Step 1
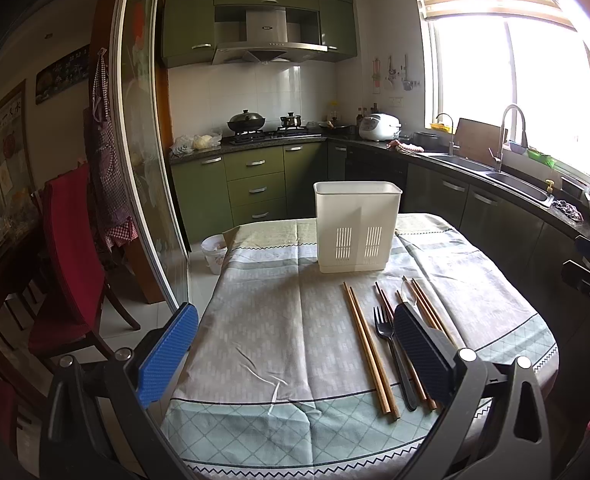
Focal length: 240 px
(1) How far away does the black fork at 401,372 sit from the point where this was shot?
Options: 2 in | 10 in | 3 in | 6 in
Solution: 10 in
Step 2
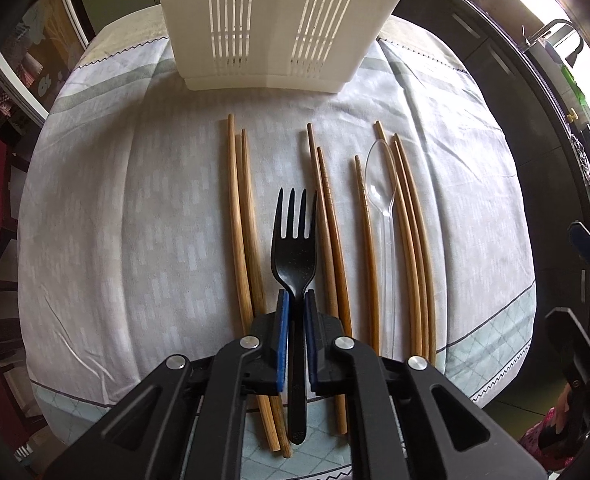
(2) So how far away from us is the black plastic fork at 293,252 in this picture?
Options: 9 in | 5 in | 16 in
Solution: 5 in
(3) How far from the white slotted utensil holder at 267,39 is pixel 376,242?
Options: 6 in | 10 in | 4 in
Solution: 6 in
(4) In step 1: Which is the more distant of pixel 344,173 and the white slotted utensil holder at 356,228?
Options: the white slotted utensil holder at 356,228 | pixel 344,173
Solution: pixel 344,173
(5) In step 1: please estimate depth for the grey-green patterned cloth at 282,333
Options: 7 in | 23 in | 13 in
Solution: 13 in
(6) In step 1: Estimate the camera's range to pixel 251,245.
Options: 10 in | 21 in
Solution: 21 in
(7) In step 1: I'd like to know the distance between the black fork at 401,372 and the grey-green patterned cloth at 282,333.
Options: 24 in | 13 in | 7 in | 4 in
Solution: 7 in
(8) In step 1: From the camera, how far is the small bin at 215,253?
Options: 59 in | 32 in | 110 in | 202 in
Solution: 59 in
